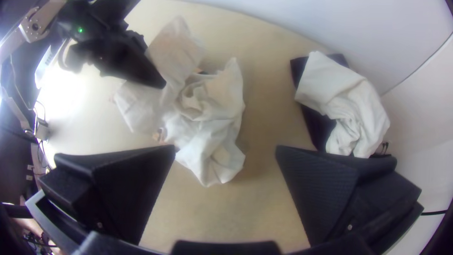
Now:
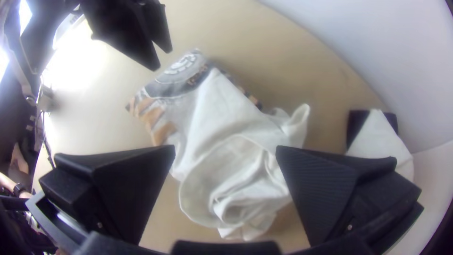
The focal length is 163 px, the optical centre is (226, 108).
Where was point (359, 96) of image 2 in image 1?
[299, 48]
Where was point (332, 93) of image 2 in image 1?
[270, 51]
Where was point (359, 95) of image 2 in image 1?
[299, 47]
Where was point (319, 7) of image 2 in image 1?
out of view
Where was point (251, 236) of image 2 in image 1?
[226, 176]
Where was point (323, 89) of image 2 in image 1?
[261, 50]
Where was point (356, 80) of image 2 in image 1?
[293, 37]
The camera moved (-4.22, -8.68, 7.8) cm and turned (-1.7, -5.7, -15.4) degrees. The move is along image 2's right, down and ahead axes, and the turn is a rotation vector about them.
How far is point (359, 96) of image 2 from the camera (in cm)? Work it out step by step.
Same point in image 1: (299, 48)
Lens distortion: too large to triangulate
Depth ≈ 29.9 cm
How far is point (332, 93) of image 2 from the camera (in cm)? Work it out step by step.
Same point in image 1: (270, 51)
Lens distortion: too large to triangulate
Depth ≈ 30.0 cm
